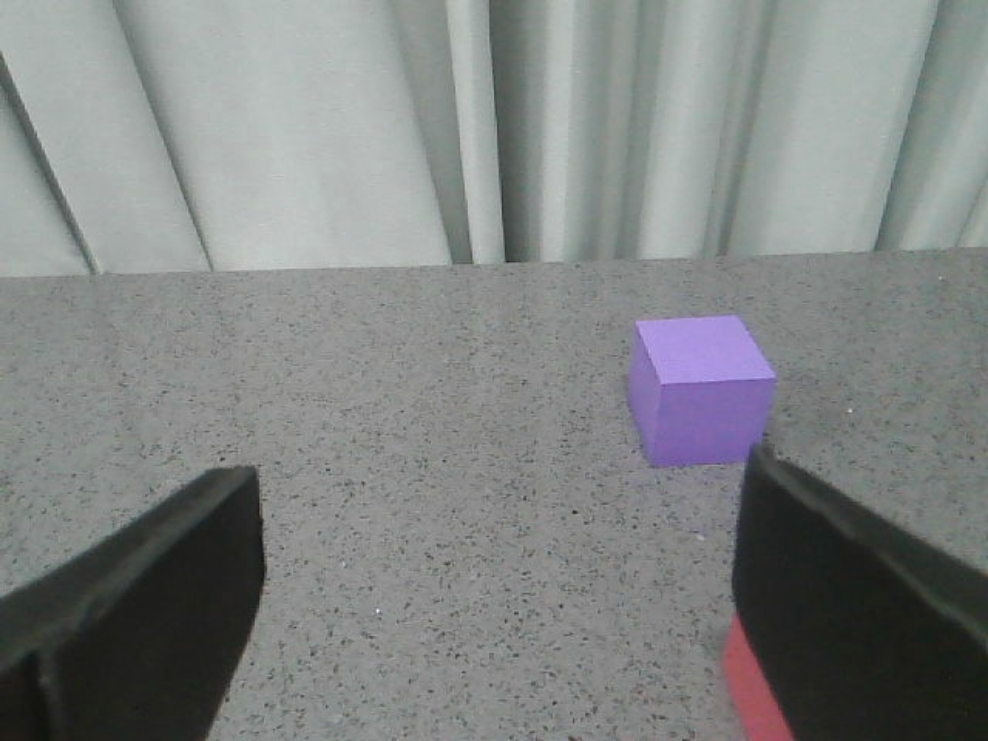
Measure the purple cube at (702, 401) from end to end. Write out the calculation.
True size ~ 8.2 cm
Edges: (699, 318), (705, 463)
Size in the image = sqrt((705 - 699)**2 + (463 - 318)**2) = 145 px
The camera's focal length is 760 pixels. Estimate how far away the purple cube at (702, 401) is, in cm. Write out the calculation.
Distance = focal length * true size / size in the image = 760 * 8.2 / 145 = 43.0 cm
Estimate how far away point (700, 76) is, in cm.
55.2
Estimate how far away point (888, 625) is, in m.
0.074
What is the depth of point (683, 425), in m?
0.407
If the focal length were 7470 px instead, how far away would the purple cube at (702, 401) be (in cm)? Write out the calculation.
Distance = focal length * true size / size in the image = 7470 * 8.2 / 145 = 422.4 cm
